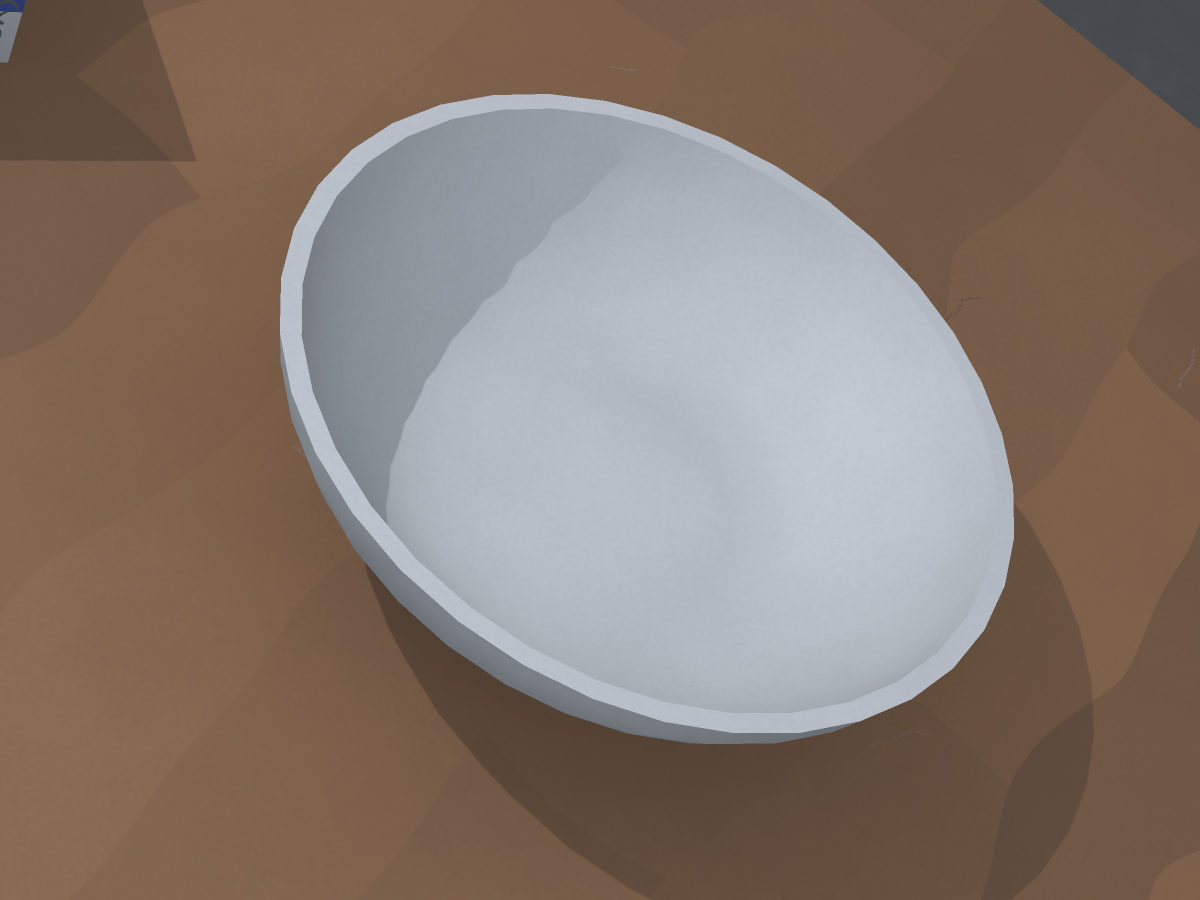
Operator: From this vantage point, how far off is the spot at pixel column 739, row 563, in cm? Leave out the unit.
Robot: 36.2
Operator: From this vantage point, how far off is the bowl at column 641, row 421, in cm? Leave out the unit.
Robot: 37.2
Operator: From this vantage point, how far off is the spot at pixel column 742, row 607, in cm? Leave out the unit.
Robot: 35.7
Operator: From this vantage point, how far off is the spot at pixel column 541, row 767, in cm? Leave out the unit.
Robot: 33.1
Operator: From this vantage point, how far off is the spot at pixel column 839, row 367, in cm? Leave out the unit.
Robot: 38.0
